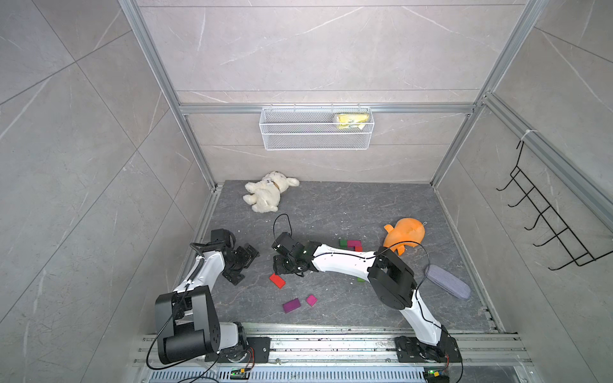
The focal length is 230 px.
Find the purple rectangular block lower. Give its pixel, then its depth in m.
(291, 305), 0.843 m
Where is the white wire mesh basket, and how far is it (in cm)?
(304, 131), 90.2 cm
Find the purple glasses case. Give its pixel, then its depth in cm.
(441, 276), 87.6 cm
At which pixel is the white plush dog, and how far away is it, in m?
(264, 196), 1.046 m
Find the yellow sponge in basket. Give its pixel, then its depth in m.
(347, 120), 0.864 m
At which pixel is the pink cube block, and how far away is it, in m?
(311, 300), 0.847 m
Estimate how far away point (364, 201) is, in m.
1.160
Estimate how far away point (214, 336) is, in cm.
44.6
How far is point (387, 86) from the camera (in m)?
0.886
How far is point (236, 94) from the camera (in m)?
0.907
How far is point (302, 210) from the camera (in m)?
1.127
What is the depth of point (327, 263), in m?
0.622
